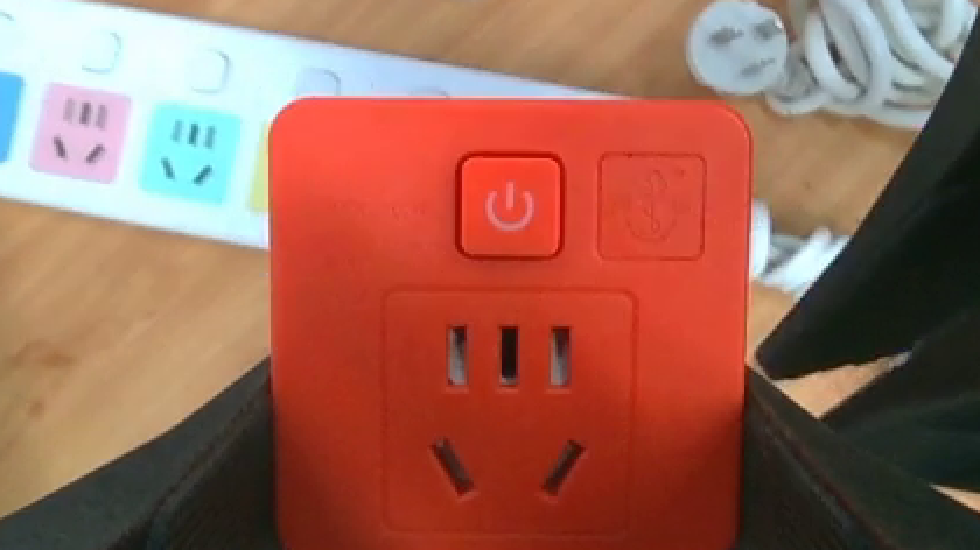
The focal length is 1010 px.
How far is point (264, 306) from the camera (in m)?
0.40
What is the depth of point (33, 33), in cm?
37.3
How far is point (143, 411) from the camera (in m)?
0.39
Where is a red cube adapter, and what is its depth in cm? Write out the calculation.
Location: (512, 234)
Edge pixels: (272, 329), (746, 334)
Size in the image = √((746 − 272)² + (334 − 329)²) = 474 px
Real size ≈ 5.7 cm
Depth = focal length × real size / size in the image = 1010 × 5.7 / 474 = 12.1 cm
